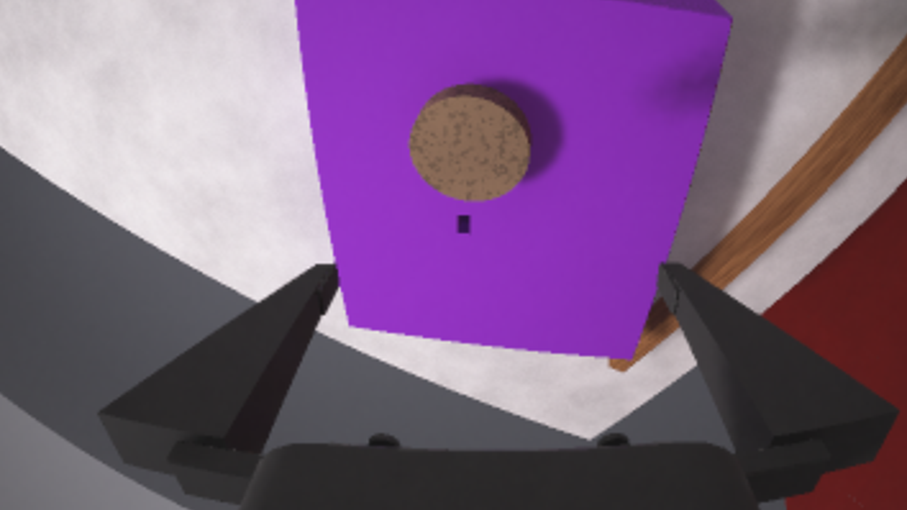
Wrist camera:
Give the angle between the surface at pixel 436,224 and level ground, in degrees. 0 deg
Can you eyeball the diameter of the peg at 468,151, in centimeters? 5 centimeters
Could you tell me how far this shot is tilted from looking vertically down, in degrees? 43 deg
